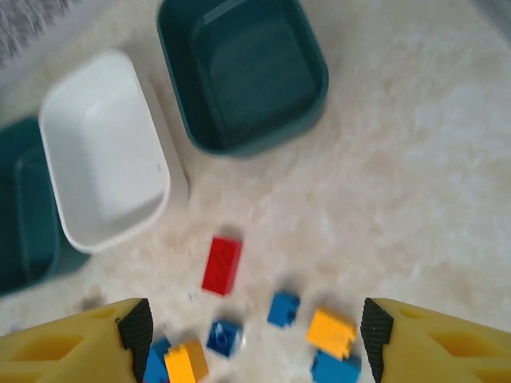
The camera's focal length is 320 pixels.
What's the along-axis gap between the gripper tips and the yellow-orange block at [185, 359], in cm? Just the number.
16.6
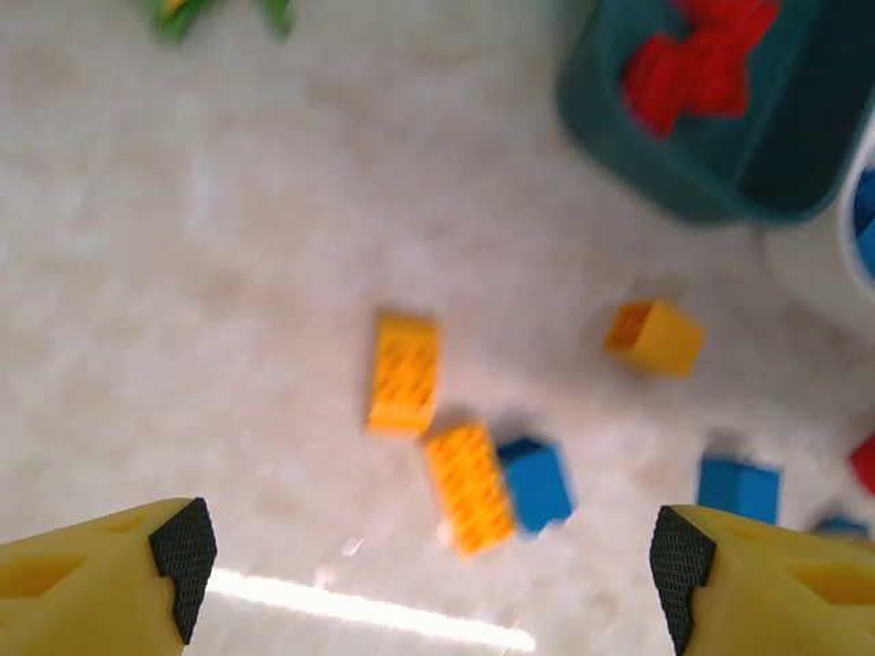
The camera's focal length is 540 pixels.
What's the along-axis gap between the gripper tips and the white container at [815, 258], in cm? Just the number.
22.8
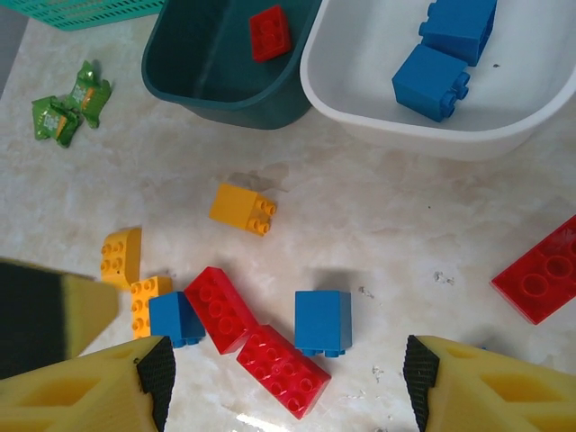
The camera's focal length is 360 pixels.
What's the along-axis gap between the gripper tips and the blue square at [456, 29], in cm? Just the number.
20.2
